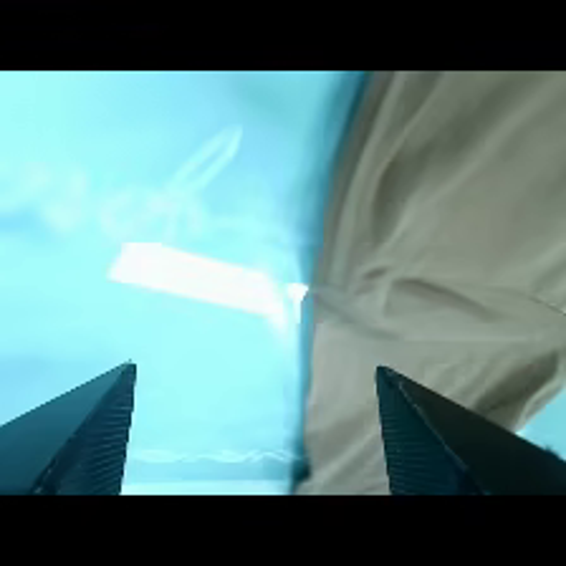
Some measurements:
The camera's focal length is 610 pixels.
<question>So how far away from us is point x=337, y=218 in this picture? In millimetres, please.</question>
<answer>About 224mm</answer>
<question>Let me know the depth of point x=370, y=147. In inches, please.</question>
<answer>About 8.0in</answer>
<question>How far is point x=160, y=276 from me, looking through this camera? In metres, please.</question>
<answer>About 0.242m</answer>
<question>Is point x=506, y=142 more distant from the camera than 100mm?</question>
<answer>Yes</answer>
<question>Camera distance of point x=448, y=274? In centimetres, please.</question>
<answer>About 26.5cm</answer>
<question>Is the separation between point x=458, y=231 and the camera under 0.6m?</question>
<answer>Yes</answer>
